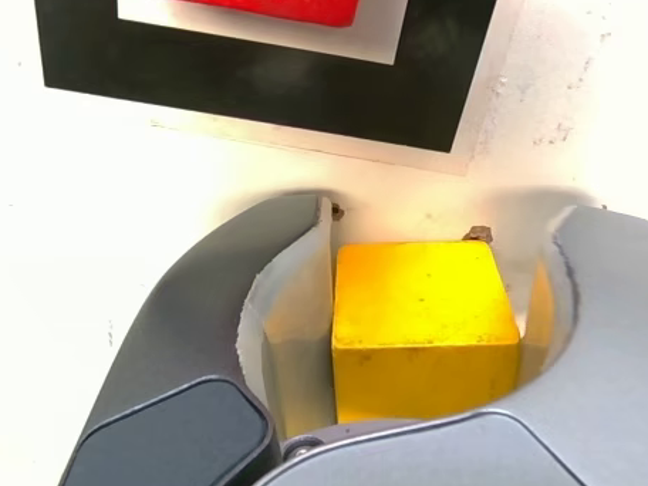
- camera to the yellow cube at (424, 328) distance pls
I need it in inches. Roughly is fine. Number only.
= 4
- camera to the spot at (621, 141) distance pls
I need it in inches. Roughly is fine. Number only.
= 5
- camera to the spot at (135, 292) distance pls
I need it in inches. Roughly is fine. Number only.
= 6
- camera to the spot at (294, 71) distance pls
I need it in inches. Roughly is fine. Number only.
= 5
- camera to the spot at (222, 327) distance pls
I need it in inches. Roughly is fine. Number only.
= 3
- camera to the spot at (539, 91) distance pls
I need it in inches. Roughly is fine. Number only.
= 5
